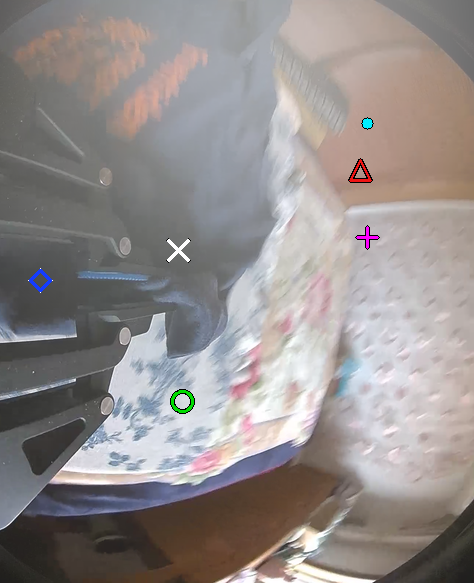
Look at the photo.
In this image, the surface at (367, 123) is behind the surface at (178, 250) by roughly 22in.
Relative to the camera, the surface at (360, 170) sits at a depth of 40in.
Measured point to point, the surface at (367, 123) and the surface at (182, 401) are 47in apart.
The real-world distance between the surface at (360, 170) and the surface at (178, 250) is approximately 52in.
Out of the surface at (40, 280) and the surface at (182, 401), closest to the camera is the surface at (40, 280).
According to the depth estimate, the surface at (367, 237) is 58in from the camera.
